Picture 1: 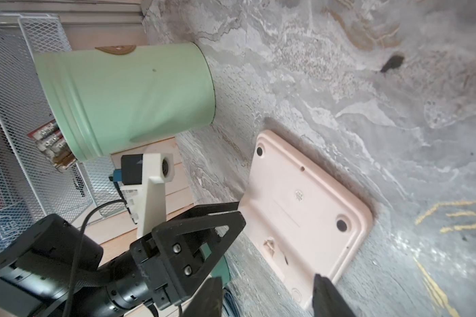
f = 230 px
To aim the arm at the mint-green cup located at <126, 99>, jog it 14.7 centimetres left and 3.5 centimetres up.
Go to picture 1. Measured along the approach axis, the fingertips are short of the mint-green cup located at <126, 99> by 16.8 centimetres.
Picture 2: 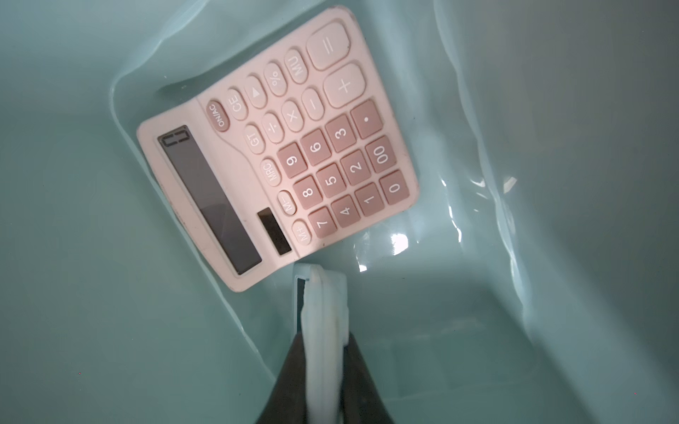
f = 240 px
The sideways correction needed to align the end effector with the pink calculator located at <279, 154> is 3.0 centimetres left.
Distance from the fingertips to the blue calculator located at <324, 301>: 2.8 centimetres.
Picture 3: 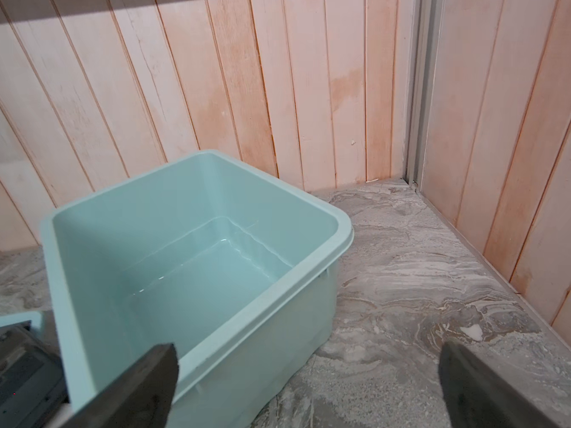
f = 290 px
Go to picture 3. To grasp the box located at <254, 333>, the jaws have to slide left.
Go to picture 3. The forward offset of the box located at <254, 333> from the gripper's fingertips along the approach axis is 7.3 centimetres.
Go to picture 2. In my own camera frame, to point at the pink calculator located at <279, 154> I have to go up.
